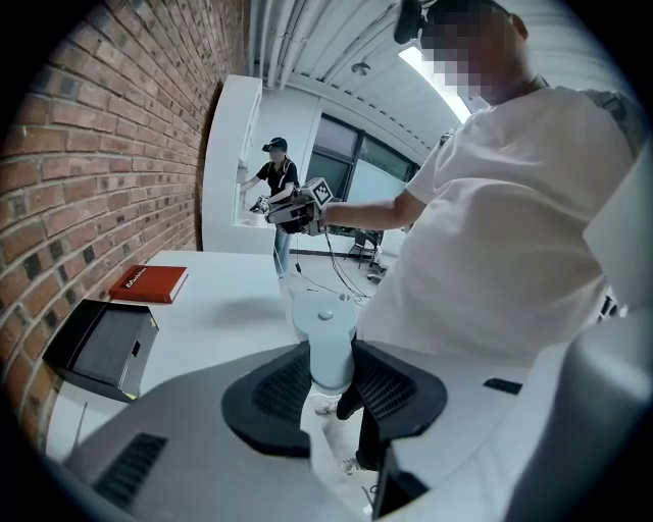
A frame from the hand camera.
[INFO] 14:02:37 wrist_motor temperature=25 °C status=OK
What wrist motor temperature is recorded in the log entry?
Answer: 25 °C
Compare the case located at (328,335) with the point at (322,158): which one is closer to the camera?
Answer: the case located at (328,335)
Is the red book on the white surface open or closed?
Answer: It is closed.
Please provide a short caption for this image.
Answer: Gripper view of a white-surfaced workspace beside a brick wall
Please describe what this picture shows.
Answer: A wide-angle view from above a gripper shows a white surface beside a brick wall, holding a red book and a black and grey box-like object, with a person in a white T-shirt close by and another person in a dark cap further back.
